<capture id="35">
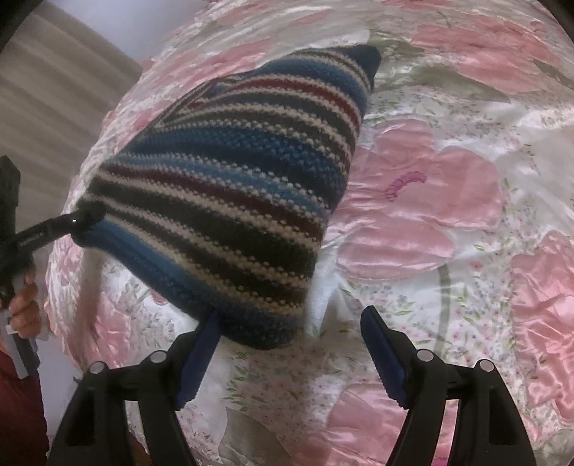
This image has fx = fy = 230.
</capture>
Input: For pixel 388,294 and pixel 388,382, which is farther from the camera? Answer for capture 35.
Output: pixel 388,294
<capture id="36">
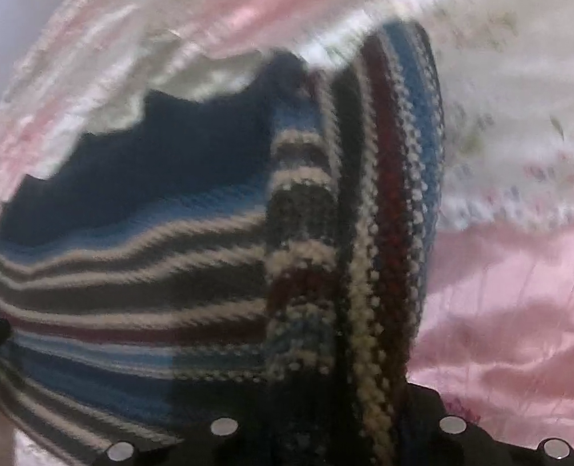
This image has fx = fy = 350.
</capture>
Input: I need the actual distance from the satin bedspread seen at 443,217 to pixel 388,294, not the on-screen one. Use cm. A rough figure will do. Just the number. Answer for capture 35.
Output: 8
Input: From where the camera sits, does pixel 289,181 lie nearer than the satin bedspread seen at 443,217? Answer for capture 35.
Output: Yes
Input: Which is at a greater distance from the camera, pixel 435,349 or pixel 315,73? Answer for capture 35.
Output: pixel 315,73
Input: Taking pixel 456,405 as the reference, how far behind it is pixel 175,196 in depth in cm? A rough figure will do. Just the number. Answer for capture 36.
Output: 9
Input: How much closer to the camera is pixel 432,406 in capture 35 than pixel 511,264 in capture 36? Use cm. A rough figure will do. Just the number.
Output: 6
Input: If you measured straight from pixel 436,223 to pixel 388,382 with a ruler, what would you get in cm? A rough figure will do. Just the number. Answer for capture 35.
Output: 13
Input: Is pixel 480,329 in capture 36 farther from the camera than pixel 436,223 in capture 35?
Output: No
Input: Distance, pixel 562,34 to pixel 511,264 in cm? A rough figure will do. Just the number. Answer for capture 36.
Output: 14
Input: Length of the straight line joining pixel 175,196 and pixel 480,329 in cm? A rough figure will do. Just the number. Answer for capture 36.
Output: 17
